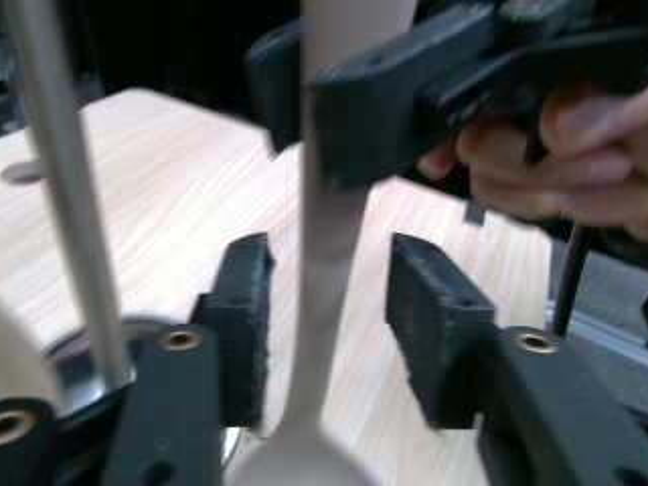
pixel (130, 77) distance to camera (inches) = 59.2
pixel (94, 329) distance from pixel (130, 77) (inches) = 60.9
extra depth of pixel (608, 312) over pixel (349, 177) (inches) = 53.5
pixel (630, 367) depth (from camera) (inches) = 50.1
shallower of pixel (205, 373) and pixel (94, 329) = pixel (205, 373)
